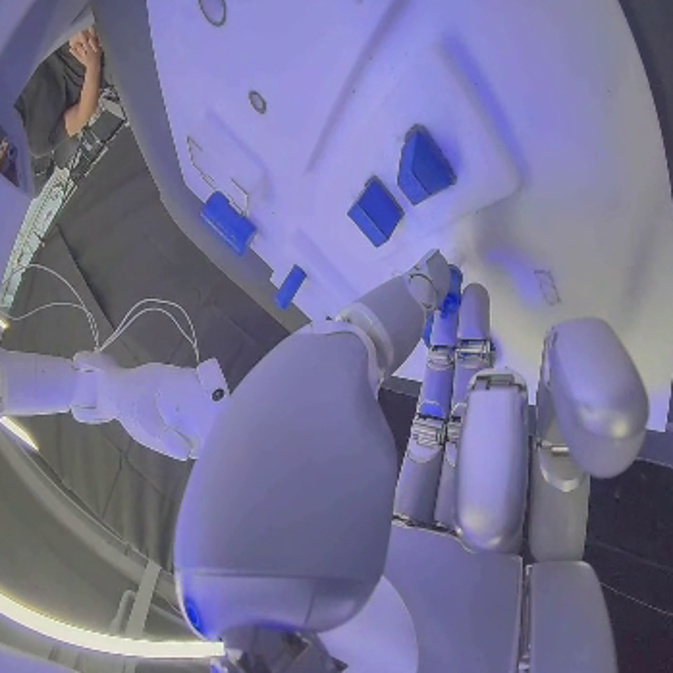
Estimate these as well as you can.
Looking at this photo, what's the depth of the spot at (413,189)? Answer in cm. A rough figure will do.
Along the camera's viewing axis, the spot at (413,189) is 9 cm out.
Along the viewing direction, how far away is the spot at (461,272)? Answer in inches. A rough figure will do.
In camera coordinates, the spot at (461,272) has a depth of 5 in.
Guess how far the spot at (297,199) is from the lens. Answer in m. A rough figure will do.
In this image, the depth of the spot at (297,199) is roughly 0.18 m.
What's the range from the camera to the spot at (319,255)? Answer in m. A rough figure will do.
The spot at (319,255) appears at a camera distance of 0.22 m.
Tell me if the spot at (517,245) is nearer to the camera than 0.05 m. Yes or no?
no
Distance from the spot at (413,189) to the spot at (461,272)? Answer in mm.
A string stretched from the spot at (461,272) to the spot at (413,189) would measure 56 mm.
